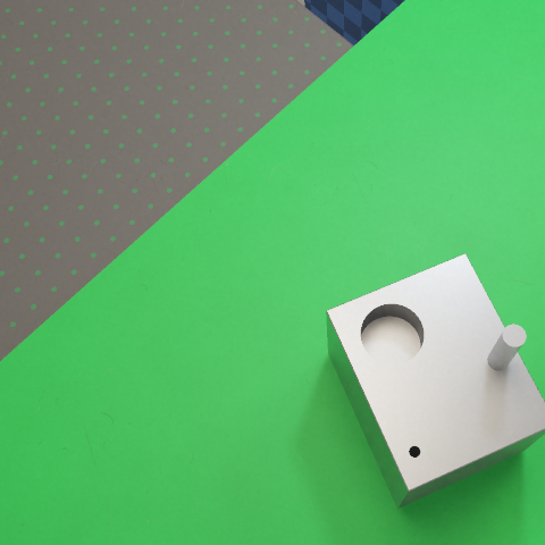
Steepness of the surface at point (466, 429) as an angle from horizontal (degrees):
0°
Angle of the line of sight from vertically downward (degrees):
22°
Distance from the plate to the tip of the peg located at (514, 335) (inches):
1.6 inches
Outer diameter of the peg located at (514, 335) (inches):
0.4 inches
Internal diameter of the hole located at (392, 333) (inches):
1.2 inches
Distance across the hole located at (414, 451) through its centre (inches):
0.2 inches
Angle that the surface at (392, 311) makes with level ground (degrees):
89°
